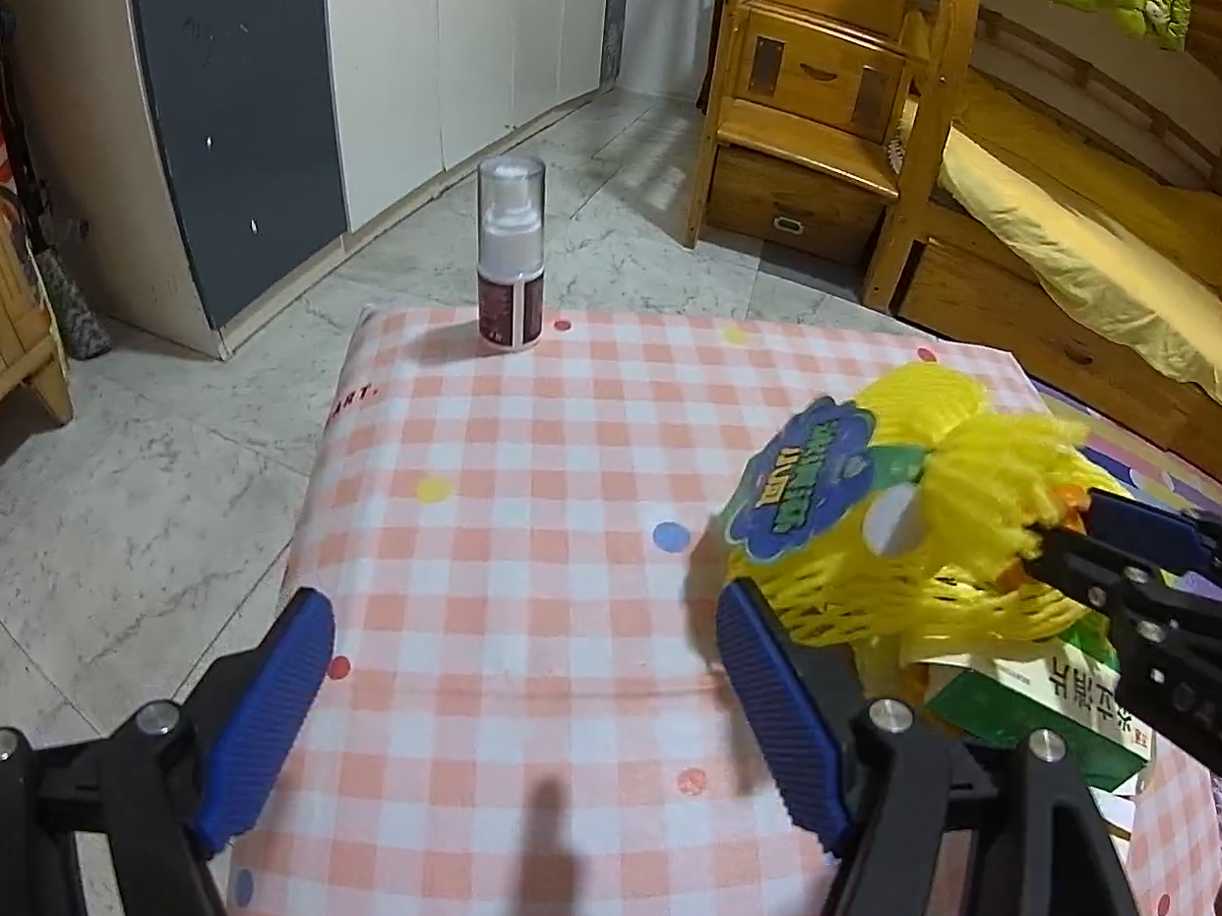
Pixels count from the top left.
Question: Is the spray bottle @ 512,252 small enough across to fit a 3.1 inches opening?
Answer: yes

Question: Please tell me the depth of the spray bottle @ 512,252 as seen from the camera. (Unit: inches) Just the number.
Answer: 10.8

